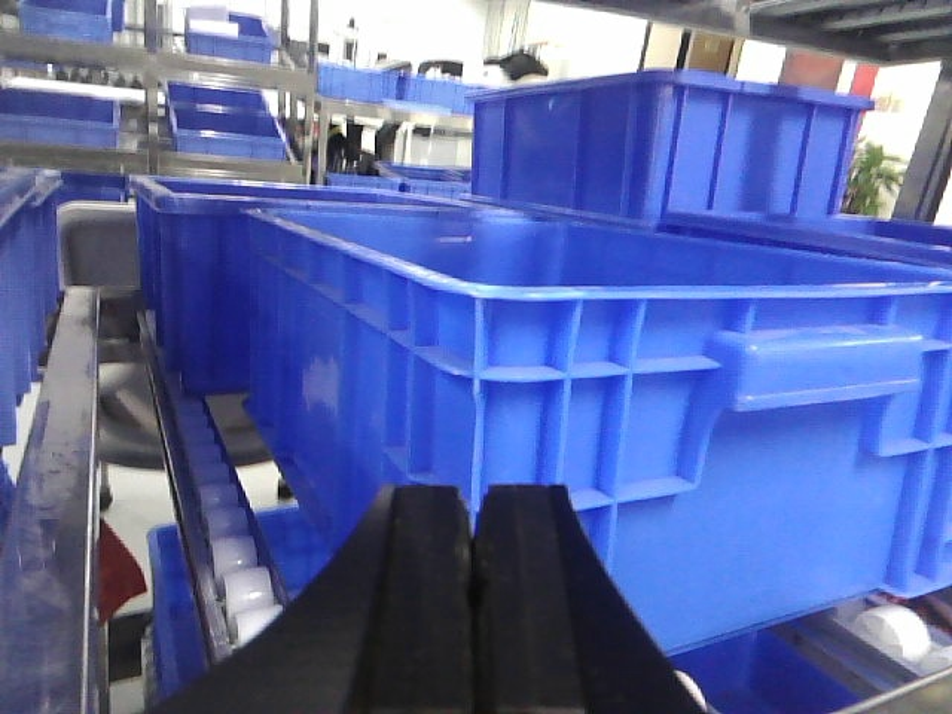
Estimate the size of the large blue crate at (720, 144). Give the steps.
True size ~ 52.1 cm
Endpoints: (475, 144), (853, 144)
Apparent size = 853 - 475 = 378 px
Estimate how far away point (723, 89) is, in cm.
82.5
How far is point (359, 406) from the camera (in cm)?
35.4
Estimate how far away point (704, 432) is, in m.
0.295
